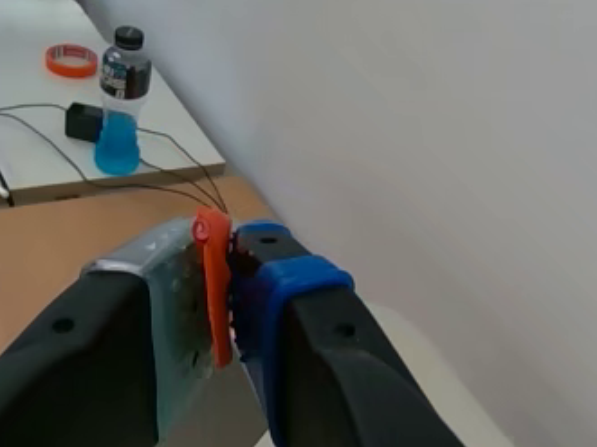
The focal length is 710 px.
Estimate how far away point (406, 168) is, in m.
0.84
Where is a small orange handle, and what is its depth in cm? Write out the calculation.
Location: (213, 226)
Edges: (211, 209), (213, 359)
Apparent size = √((213 − 211)² + (359 − 209)²) = 150 px
Actual size ≈ 2.7 cm
Distance from the camera = focal length × actual size ÷ apparent size = 710 × 2.7 ÷ 150 = 12.8 cm
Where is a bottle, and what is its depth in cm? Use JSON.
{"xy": [125, 71], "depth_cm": 96.6}
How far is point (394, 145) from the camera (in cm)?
84.8
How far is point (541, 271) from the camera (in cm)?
70.3
